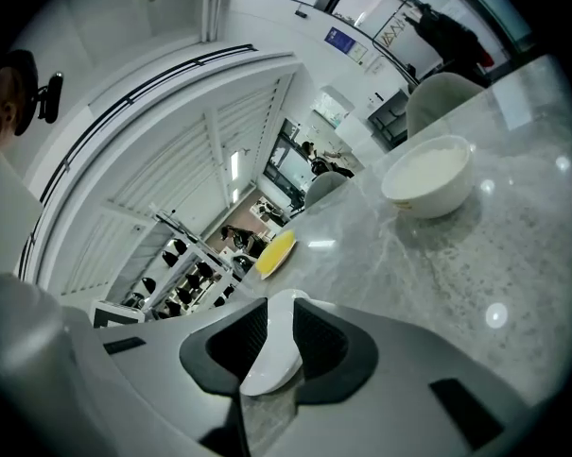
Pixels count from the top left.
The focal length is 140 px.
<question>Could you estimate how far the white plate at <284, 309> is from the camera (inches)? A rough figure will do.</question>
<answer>8 inches</answer>
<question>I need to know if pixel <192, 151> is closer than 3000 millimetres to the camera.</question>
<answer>Yes</answer>
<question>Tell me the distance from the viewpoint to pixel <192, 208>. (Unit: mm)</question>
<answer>3502 millimetres</answer>
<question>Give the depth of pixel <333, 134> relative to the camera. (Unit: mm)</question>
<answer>2345 millimetres</answer>
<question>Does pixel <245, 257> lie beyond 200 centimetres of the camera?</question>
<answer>No</answer>
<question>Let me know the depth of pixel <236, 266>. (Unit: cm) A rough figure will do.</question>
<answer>130 centimetres</answer>
